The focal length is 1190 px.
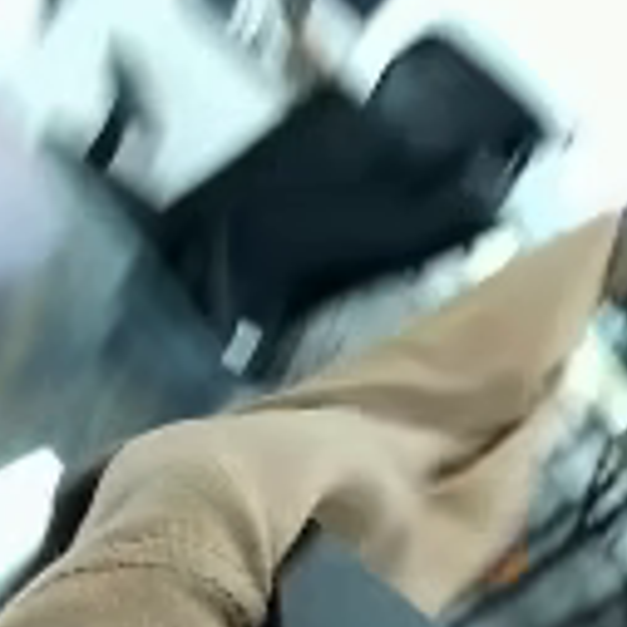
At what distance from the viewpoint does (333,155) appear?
1.999 m

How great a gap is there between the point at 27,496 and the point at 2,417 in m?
0.077

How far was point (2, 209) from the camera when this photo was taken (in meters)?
1.152

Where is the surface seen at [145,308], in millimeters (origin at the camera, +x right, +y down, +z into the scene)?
(-179, -5, 1260)

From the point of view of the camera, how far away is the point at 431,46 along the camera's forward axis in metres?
1.934

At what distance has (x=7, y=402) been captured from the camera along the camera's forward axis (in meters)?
0.949

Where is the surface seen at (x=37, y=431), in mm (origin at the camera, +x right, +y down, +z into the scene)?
(-225, 97, 953)

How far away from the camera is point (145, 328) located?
122.5cm

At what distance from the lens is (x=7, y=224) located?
1143mm

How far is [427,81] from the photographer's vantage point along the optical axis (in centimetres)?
195.3

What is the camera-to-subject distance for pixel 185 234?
2.084 meters

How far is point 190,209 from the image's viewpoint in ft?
6.796

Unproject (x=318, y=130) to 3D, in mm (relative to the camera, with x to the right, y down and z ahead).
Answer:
(8, -304, 1989)
